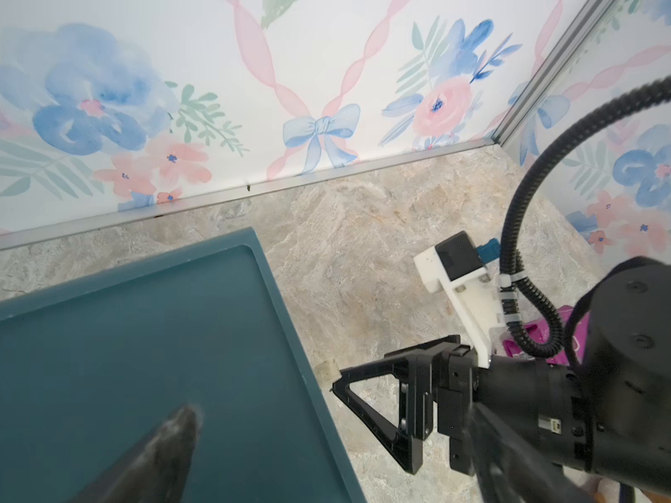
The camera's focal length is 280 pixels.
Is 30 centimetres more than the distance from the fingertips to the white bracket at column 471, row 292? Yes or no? yes
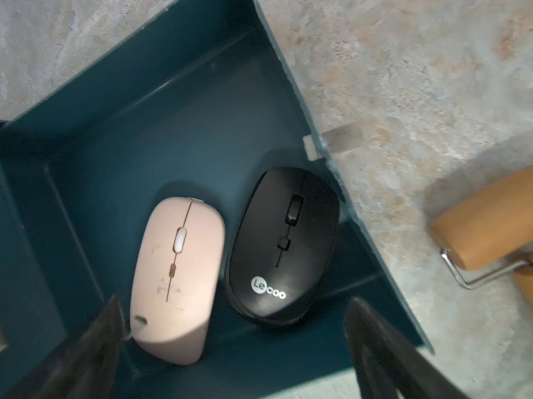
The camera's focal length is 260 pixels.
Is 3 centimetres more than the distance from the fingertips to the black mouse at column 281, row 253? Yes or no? no
